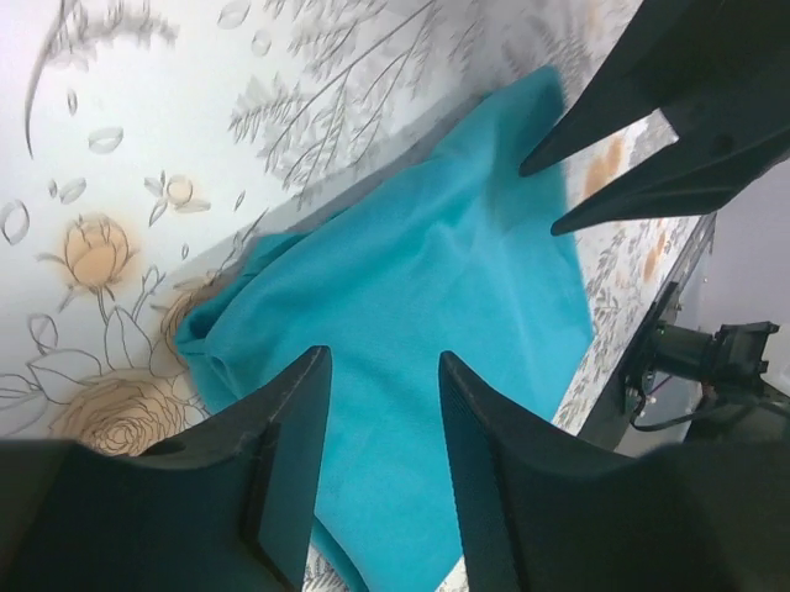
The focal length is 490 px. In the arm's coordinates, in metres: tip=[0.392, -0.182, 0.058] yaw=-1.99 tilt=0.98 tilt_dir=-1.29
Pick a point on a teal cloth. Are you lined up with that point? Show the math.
Teal cloth: at (446, 262)
Going straight down, the gripper lands at: (311, 332)
Gap right in the image: about 0.070 m
Gap up in the image: about 0.014 m
Image right, in the arm's axes = (cos(yaw), sin(yaw)) = (cos(-1.99), sin(-1.99)) = (-0.407, -0.913)
Image up, in the arm's axes = (-sin(yaw), cos(yaw)) = (0.913, -0.407)
Move = gap right * image right + gap up * image up = 0.070 * (-0.407, -0.913) + 0.014 * (0.913, -0.407) = (-0.016, -0.070) m
New position = tip + move = (0.392, -0.182) + (-0.016, -0.070) = (0.376, -0.252) m
Distance to move = sqrt((-0.016)^2 + (-0.070)^2) = 0.072 m
Lined up (within 0.02 m)? 0.072 >= 0.02, so no
